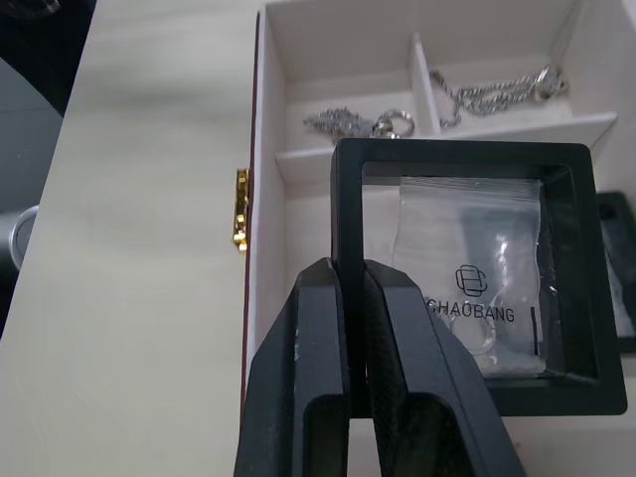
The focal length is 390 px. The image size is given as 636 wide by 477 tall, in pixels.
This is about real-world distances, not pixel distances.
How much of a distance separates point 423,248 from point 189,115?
19.4 centimetres

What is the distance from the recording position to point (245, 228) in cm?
15.4

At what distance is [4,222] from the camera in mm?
341

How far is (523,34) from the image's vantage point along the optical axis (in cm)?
20.8

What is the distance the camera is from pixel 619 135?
0.172 metres

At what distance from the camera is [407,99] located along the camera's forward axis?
22.2cm

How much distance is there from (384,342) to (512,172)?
2.81 inches

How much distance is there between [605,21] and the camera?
0.176 meters

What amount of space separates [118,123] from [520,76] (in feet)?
0.815

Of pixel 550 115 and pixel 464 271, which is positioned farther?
pixel 550 115

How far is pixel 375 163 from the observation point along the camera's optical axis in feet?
0.353

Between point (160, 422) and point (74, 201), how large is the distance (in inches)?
5.61

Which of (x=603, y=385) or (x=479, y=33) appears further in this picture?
(x=479, y=33)

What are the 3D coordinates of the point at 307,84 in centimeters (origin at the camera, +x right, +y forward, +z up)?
(-0.6, 23.2, 9.2)

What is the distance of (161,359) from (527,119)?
0.733 feet

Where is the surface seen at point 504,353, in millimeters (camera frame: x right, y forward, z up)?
(48, 100, -30)

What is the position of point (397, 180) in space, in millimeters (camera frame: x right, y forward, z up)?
(24, 117, 17)

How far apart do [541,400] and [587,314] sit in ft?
0.083

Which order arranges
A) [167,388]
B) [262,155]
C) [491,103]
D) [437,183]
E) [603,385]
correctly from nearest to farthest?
[603,385]
[437,183]
[262,155]
[167,388]
[491,103]

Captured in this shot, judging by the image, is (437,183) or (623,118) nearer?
(437,183)

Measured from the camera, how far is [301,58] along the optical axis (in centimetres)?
21.7

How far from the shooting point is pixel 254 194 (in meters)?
0.151

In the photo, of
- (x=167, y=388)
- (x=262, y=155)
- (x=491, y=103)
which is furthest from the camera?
(x=491, y=103)
